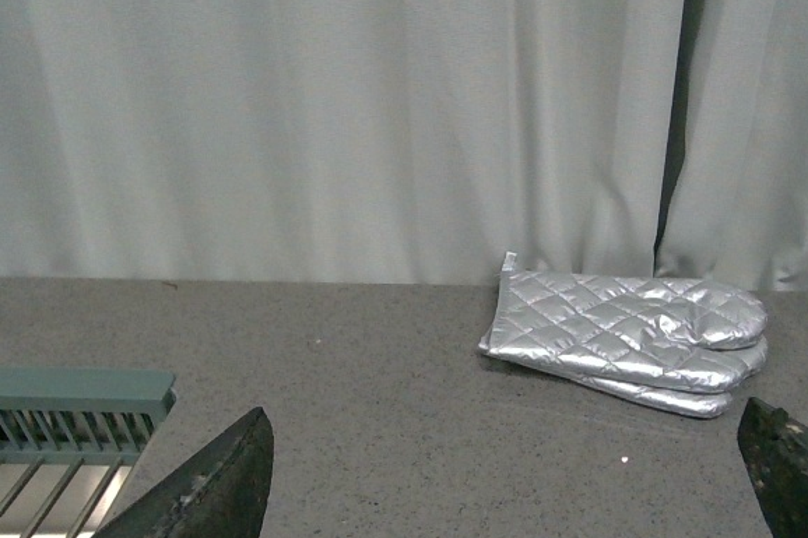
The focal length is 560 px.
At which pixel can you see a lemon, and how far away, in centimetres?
Not in this picture.

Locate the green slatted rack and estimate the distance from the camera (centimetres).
(70, 422), 47.3 cm

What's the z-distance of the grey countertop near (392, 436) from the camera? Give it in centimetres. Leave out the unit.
44.6

